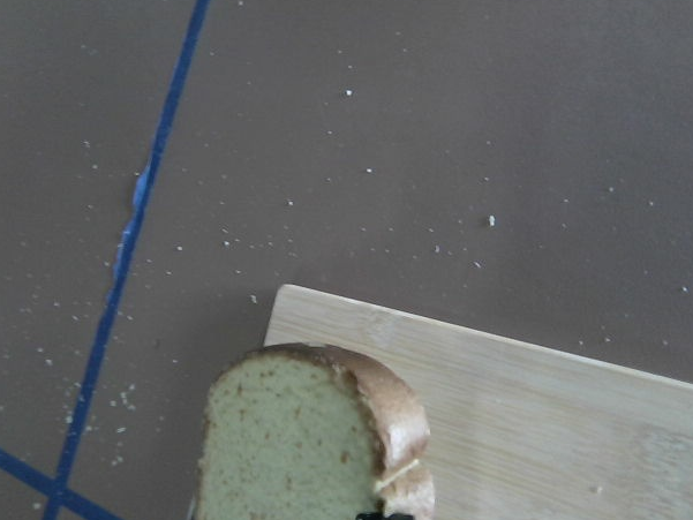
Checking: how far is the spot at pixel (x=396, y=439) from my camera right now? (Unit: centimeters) Around 15.8 cm.
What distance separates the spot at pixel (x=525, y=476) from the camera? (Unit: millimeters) 199 mm or so.
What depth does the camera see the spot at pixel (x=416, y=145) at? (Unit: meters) Roughly 0.252 m.
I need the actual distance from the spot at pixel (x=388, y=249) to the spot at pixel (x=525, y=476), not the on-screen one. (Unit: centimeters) My estimate is 11.0 cm.
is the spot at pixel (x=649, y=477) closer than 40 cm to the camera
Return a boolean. true
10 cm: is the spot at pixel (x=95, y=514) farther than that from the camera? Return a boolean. true
